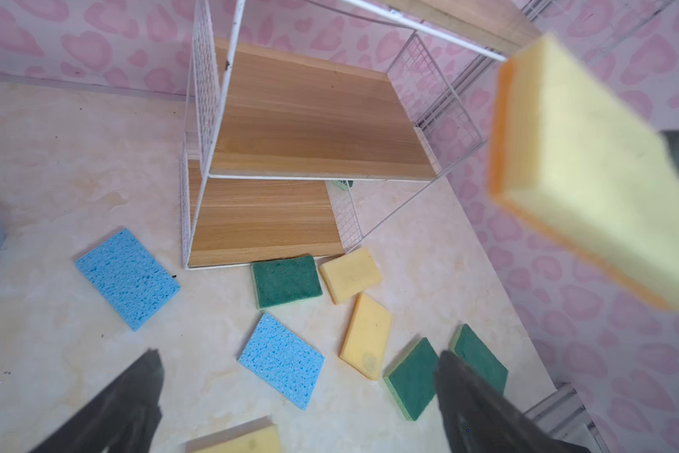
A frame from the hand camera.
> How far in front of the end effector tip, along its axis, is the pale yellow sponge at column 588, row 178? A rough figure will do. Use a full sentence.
The remaining forward travel before the fingers are even with the pale yellow sponge at column 588, row 178 is 3 cm.
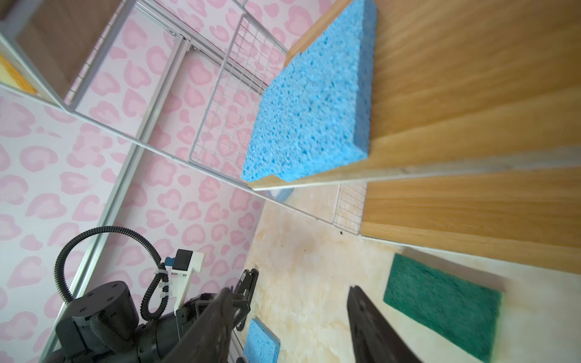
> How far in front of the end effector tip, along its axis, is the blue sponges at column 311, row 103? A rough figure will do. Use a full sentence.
The remaining forward travel before the fingers are even with the blue sponges at column 311, row 103 is 10 cm.
